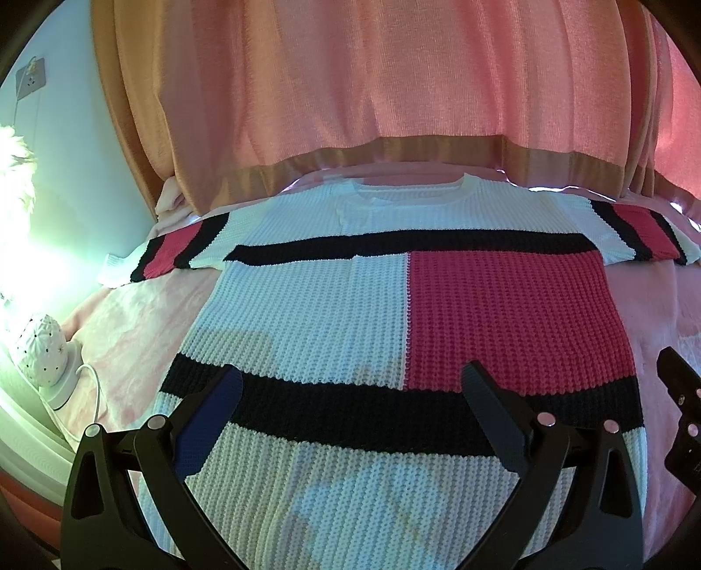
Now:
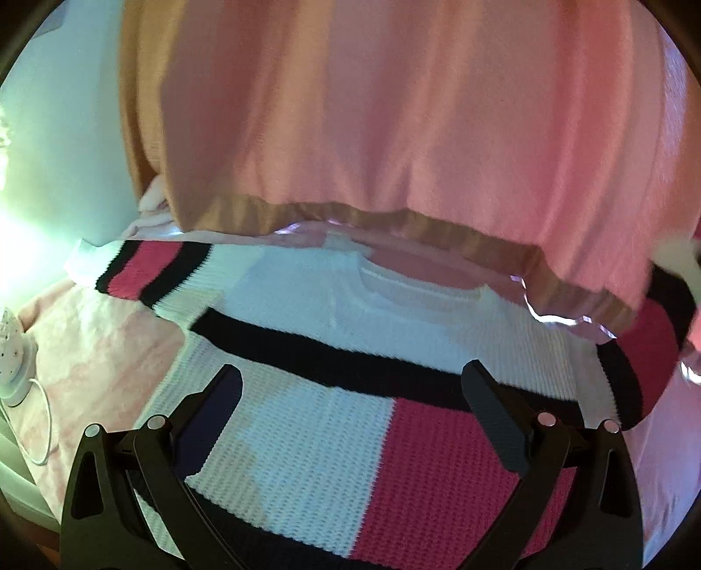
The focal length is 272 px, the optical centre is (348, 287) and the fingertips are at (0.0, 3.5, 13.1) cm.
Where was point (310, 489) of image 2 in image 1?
[351, 331]
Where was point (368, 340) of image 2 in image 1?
[376, 225]
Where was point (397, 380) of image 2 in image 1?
[408, 241]
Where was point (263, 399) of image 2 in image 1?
[296, 281]
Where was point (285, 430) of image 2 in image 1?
[319, 295]
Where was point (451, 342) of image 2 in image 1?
[449, 211]
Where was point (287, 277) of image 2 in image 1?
[298, 209]
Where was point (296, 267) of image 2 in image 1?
[304, 202]
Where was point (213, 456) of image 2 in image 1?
[257, 339]
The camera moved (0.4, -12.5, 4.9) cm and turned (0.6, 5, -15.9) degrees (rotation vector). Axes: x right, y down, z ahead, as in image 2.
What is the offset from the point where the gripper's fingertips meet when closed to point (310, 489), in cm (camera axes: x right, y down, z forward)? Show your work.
Same point in image 1: (351, 331)
Lens distortion: too large to triangulate
Depth ~ 17.1 cm
Right of the camera ~ -3.0 cm
Down from the camera ~ 16.1 cm
Offset = (right, down, depth) - fingertips = (-3.0, 16.1, 17.1) - (0.0, 3.5, 13.1) = (-3.0, 12.6, 4.0) cm
Between the fingers? no
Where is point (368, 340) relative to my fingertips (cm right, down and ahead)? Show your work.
Same point in image 1: (376, 225)
Lens distortion: small
With the camera's turn undone = (376, 225) rotated by (-0.6, -5, 15.9) degrees = (368, 235)
Disparity in y = 235 - 340 = -105 px
Pixels from centre = 235 - 287 = -52 px
Depth = (focal length * move down - pixels from centre * move ahead) / disparity = (272 * (-12.5) - (-52) * 4.9) / (-105) = (-3400 - (-254.8)) / (-105) = -3145.2 / (-105) = 30.0 cm
Right of the camera = (x - centre x) * depth / focal length = (368 - 348) * 30.0 / 272 = 2.2 cm
Down from the camera = (y - centre y) * depth / focal length = (340 - 287) * 30.0 / 272 = 5.8 cm
Offset = (right, down, depth) - fingertips = (2.2, 5.8, 30.0) - (0.0, 3.5, 13.1) = (2.2, 2.3, 16.9) cm
Between the fingers? no
